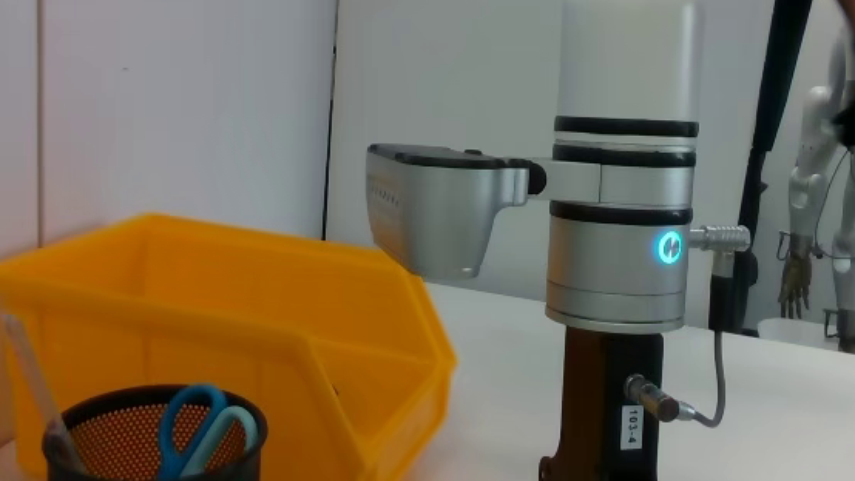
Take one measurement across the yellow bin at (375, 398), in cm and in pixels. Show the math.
Actual size ≈ 23.1 cm
Edges: (79, 238), (415, 454)
Size in pixels = sqrt((415 - 79)^2 + (454 - 238)^2) = 399 px
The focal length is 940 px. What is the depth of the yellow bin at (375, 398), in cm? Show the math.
Depth = focal length * actual size / size in pixels = 940 * 23.1 / 399 = 54.4 cm
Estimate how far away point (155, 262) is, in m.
0.595
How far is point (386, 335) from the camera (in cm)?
56.2
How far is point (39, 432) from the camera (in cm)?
49.9
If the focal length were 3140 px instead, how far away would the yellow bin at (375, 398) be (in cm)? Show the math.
Depth = focal length * actual size / size in pixels = 3140 * 23.1 / 399 = 181.8 cm
